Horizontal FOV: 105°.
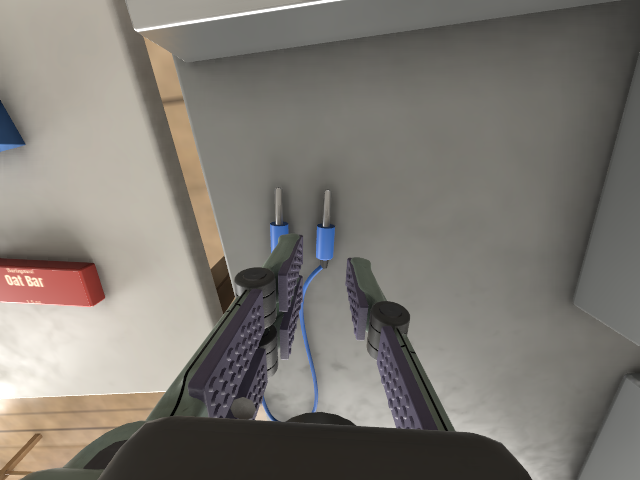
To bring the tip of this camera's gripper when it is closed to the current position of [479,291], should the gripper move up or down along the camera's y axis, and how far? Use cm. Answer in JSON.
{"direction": "down", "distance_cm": 2.3}

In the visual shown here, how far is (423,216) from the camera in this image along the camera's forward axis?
0.670 ft

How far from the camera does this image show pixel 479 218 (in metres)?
0.203

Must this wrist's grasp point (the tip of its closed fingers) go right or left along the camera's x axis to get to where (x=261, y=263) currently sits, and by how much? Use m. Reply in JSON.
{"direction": "left", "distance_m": 0.056}

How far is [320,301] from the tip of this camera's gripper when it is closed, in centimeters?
11.2

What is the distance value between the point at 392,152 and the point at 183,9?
0.148 m

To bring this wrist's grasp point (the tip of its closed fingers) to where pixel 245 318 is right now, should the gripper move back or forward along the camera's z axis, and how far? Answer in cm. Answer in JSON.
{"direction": "back", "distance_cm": 6.0}

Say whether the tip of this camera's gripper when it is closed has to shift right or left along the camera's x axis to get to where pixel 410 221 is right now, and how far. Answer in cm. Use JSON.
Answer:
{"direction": "right", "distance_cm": 7.4}

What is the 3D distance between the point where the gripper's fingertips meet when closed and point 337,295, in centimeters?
10.8

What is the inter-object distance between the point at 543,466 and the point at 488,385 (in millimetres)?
167

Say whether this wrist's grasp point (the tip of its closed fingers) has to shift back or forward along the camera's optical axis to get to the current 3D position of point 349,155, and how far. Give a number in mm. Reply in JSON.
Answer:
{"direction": "forward", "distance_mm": 59}

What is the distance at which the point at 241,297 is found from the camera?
0.262 feet

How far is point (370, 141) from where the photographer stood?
18.6 centimetres

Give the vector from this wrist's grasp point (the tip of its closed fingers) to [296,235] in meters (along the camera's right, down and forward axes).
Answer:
(-0.015, -0.027, 0.004)

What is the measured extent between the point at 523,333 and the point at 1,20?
19.21 inches

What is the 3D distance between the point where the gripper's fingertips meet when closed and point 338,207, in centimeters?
9.1

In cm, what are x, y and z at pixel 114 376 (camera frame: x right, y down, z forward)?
(-23.6, 15.7, 28.2)

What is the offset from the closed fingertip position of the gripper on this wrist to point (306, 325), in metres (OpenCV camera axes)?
(-0.016, 0.062, 0.117)

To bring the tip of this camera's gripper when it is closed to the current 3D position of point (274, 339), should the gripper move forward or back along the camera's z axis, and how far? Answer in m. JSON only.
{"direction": "back", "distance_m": 0.032}

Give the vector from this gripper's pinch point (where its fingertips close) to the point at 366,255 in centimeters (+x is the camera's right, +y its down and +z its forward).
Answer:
(3.9, -1.0, 8.8)
